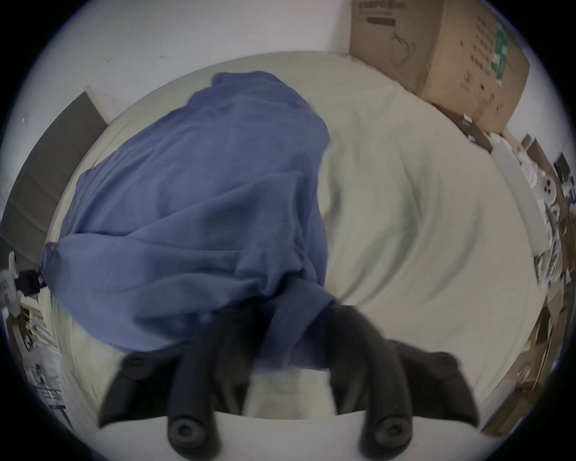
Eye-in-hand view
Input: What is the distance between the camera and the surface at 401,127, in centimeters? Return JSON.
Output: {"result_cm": 17.7}
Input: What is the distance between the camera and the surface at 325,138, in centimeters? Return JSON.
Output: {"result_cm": 16.1}
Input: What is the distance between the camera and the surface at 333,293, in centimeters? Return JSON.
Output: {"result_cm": 10.4}
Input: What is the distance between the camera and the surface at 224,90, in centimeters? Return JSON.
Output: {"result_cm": 21.3}
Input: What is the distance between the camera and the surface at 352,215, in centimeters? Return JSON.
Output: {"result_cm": 12.5}
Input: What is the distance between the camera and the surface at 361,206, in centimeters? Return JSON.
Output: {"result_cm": 12.7}
